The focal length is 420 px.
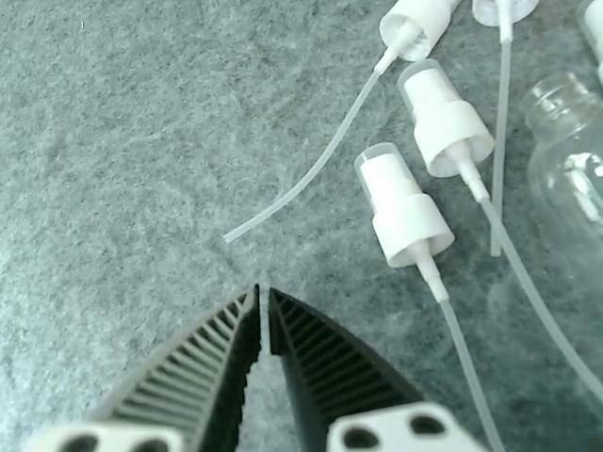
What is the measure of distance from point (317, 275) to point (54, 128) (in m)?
0.171

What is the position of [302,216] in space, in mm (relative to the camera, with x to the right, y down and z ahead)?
(1, -5, 167)

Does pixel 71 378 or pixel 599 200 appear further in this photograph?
pixel 71 378

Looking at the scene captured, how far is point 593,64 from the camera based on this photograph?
150 mm

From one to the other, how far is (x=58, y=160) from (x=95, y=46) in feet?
0.232

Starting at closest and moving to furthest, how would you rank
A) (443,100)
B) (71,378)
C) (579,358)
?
(579,358) → (443,100) → (71,378)

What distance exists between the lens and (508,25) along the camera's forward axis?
15.9cm

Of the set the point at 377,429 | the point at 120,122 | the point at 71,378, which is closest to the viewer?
the point at 377,429

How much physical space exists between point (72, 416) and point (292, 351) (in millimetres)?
124

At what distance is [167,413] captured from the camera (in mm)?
80

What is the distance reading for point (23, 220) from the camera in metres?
0.213

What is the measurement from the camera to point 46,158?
0.222 m

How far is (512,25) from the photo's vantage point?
0.160 meters

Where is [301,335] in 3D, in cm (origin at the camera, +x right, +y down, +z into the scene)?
(0.0, 2.7, 10.6)

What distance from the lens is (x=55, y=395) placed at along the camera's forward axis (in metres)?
0.177

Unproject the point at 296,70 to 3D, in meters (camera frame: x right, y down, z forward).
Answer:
(-0.002, -0.071, 0.190)

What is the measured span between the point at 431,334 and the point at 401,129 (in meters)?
0.078

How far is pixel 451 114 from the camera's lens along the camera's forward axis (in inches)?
5.69

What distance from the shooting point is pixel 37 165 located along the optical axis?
0.733ft

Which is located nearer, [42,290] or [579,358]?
[579,358]

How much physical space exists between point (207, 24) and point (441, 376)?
194 mm

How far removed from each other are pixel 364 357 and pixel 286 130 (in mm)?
113
